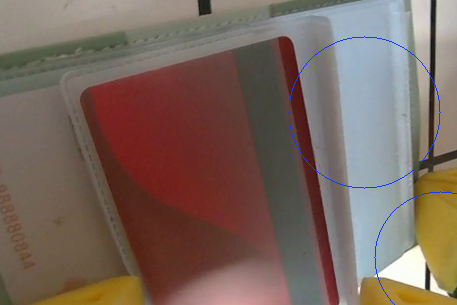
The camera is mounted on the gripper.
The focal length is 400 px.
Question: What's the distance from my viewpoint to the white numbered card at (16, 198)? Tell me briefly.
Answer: About 3.4 in.

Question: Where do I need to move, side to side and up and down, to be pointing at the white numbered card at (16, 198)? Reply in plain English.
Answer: 2.0 in to the left and 1.0 in up to line up with the white numbered card at (16, 198).

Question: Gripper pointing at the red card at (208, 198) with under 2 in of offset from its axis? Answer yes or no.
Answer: Yes

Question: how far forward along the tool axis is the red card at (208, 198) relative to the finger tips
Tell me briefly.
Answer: 0.7 in more.

